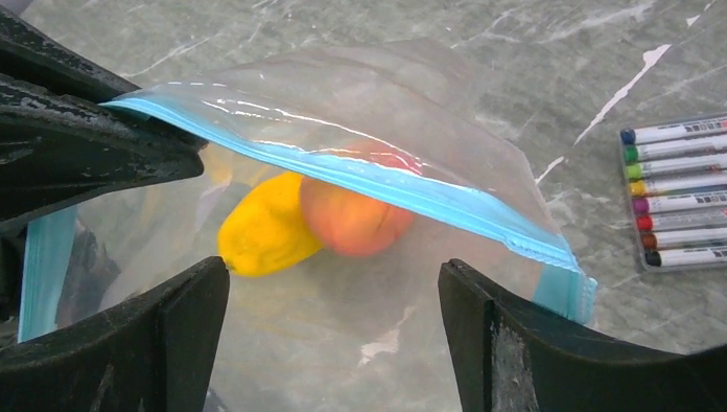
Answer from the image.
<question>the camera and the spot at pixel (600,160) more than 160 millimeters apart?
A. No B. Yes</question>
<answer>B</answer>
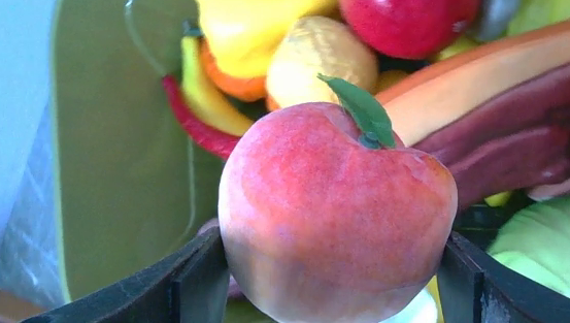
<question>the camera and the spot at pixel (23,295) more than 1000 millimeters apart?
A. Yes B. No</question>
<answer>B</answer>
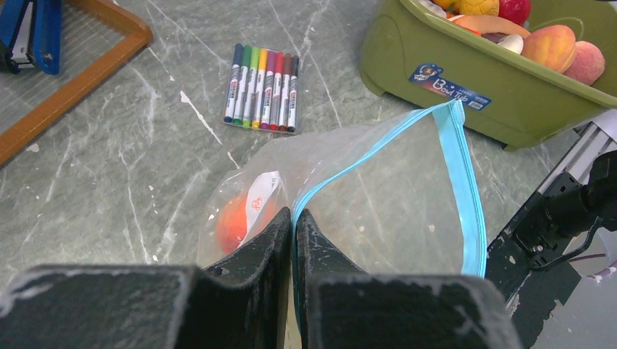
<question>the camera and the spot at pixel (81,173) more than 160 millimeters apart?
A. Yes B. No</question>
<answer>A</answer>
